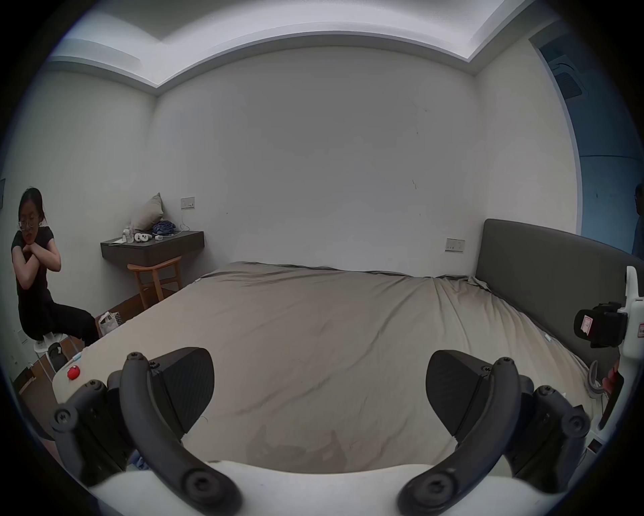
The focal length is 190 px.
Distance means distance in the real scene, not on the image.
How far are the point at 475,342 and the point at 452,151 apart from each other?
1.267 m

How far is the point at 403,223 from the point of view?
123.1cm

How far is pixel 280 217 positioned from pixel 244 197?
0.334 metres

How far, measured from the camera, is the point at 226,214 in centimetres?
135.4

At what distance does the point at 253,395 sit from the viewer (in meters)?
0.372

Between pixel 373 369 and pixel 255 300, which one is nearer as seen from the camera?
pixel 373 369

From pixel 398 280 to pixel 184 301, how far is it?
49.45 inches

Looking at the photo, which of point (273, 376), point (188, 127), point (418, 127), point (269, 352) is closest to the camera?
point (273, 376)

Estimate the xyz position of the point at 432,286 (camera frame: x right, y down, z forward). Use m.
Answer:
(0.718, 0.180, 1.100)

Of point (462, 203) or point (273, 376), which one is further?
point (462, 203)

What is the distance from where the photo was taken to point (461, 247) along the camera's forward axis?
3.979ft

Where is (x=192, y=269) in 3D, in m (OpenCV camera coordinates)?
(-1.228, 0.102, 1.530)

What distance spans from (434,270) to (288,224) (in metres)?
1.137

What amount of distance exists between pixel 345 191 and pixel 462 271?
3.640 feet

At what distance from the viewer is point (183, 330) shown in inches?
22.05

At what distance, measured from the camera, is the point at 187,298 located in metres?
0.789

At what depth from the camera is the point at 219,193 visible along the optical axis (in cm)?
131.7

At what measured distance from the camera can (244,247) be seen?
4.617 ft

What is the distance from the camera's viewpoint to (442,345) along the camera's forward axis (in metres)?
0.552

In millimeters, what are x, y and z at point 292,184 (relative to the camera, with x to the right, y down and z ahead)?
(-203, -515, 1247)

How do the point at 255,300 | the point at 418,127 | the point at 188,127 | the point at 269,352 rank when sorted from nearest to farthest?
the point at 269,352 < the point at 255,300 < the point at 418,127 < the point at 188,127

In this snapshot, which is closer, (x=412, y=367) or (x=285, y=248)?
(x=412, y=367)

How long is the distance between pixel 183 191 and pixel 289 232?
3.569 feet
